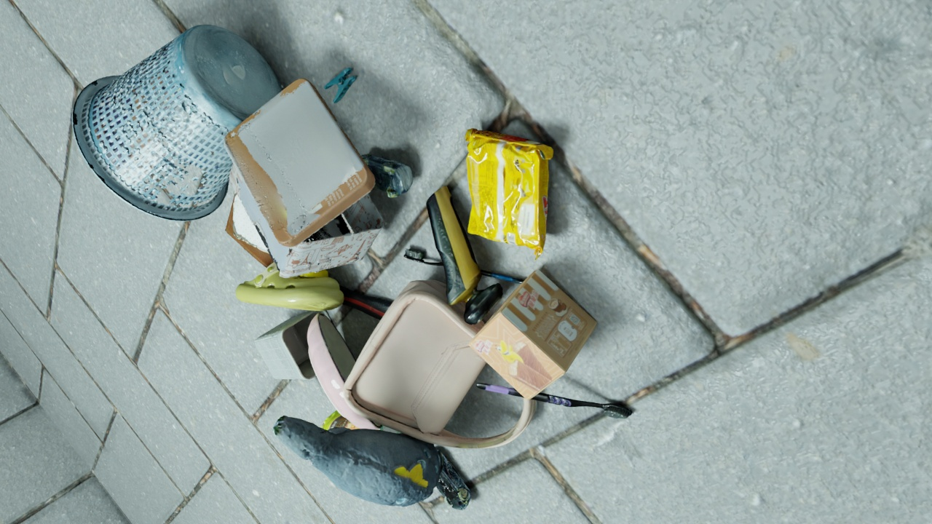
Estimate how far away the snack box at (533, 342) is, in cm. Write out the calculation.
Edge pixels: (570, 296), (499, 374)
Actual span ≈ 12.0 cm
Span in pixels = √((570 − 499)² + (374 − 296)²) = 105 px
Focal length ≈ 670 px
Depth = focal length × actual span ÷ span in pixels = 670 × 12.0 ÷ 105 = 76.6 cm
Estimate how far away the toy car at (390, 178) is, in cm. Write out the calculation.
Edge pixels: (362, 155), (407, 191)
Actual span ≈ 7.2 cm
Span in pixels = √((407 − 362)² + (191 − 155)²) = 58 px
Depth = focal length × actual span ÷ span in pixels = 670 × 7.2 ÷ 58 = 83.2 cm
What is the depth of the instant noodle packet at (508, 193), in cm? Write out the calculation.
Edge pixels: (468, 130), (536, 257)
Actual span ≈ 15.8 cm
Span in pixels = √((536 − 468)² + (257 − 130)²) = 144 px
Depth = focal length × actual span ÷ span in pixels = 670 × 15.8 ÷ 144 = 73.5 cm
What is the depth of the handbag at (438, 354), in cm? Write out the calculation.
Edge pixels: (372, 331), (523, 432)
Actual span ≈ 23.4 cm
Span in pixels = √((523 − 372)² + (432 − 331)²) = 182 px
Depth = focal length × actual span ÷ span in pixels = 670 × 23.4 ÷ 182 = 86.1 cm
